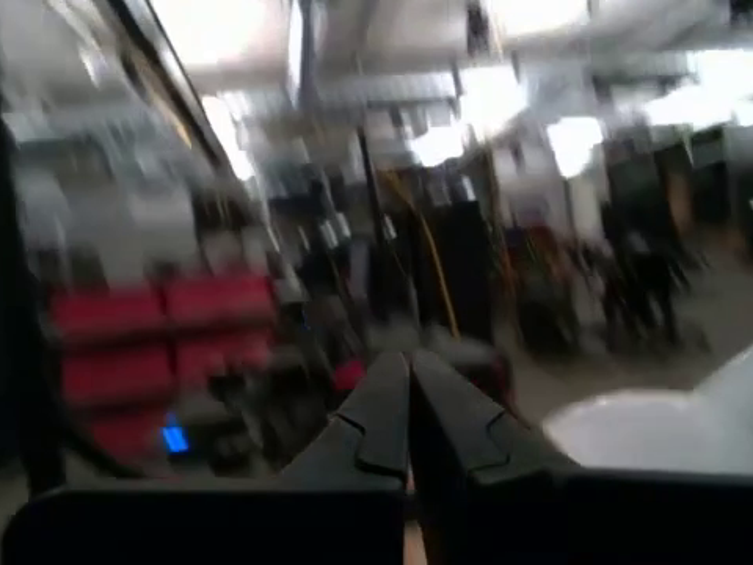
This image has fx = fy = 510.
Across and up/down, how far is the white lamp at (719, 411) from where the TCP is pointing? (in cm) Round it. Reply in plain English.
18 cm right and 10 cm down in the gripper's frame.
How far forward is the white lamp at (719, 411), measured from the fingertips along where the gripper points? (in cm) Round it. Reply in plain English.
13 cm or so.
